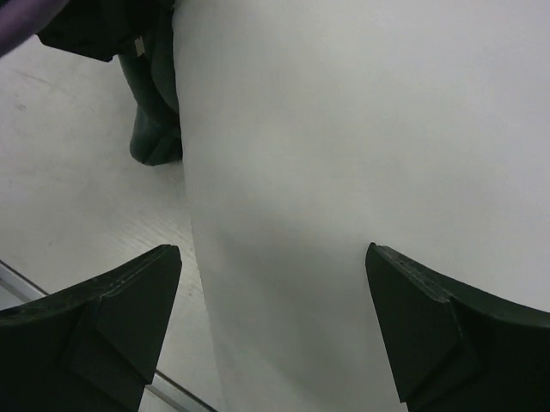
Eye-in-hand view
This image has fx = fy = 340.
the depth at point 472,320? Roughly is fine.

3 inches

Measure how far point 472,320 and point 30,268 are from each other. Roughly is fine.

15 inches

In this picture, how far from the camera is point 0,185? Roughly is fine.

13 inches

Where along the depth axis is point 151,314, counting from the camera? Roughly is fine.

5 inches

